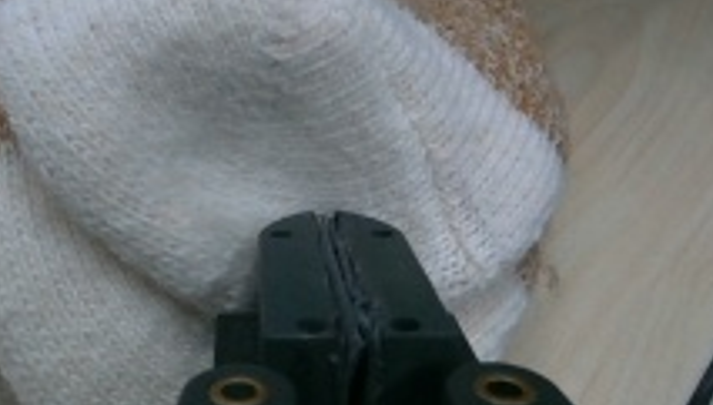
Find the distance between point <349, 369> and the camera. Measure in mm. 80
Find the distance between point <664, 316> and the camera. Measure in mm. 174
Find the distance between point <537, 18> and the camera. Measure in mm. 222
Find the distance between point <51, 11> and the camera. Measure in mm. 95
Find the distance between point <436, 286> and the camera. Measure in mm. 117
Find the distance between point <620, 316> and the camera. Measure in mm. 171
